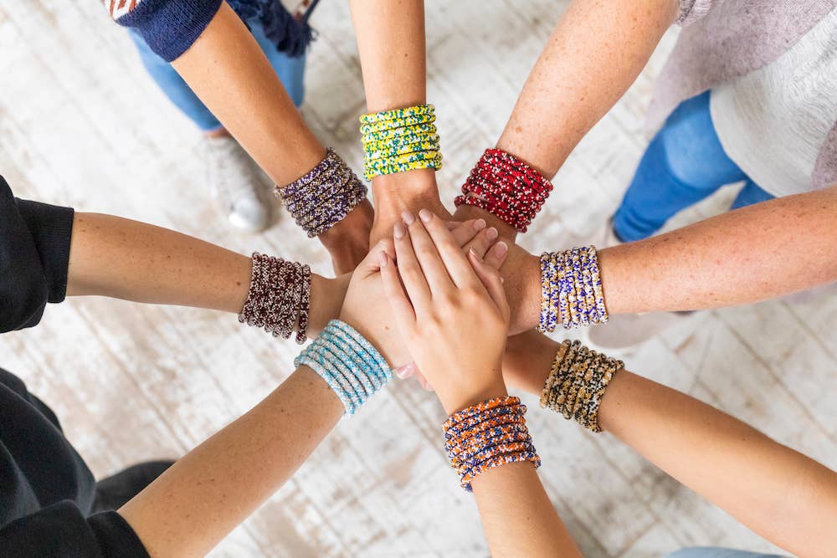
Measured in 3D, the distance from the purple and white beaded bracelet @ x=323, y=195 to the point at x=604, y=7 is 290 mm.
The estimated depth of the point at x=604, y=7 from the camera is 669 mm.
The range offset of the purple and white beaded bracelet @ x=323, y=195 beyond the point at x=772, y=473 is 136 mm.
